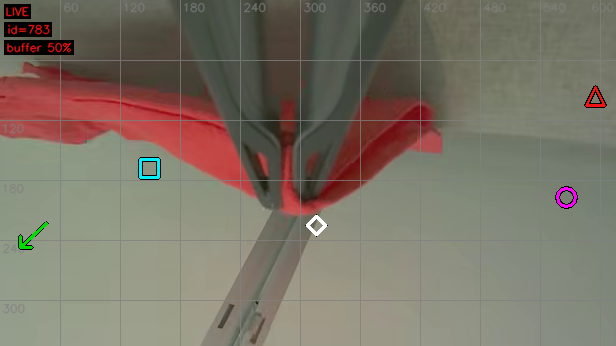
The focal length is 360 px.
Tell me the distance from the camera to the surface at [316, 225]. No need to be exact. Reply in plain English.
Close to 518 mm.
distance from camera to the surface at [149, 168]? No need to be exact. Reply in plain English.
I'd say 670 mm.
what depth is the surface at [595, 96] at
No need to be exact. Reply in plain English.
Around 189 mm.
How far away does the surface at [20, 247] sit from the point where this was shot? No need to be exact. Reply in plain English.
623 mm or so.
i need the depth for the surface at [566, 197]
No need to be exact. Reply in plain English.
It's roughly 464 mm from the lens.
